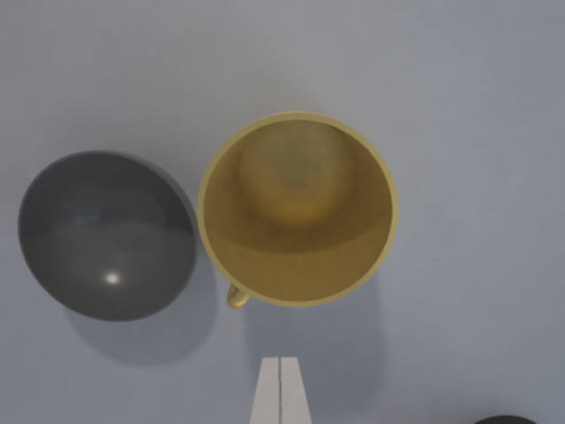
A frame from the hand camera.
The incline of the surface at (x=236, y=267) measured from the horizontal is 89 degrees.
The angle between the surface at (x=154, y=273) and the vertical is 53 degrees.
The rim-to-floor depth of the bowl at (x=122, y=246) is 0.045 meters.
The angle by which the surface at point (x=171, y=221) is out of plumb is 61 degrees.
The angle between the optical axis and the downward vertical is 16 degrees.
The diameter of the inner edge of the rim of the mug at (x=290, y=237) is 0.091 meters.
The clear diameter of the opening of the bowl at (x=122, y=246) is 0.115 meters.
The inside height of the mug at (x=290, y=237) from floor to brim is 0.103 meters.
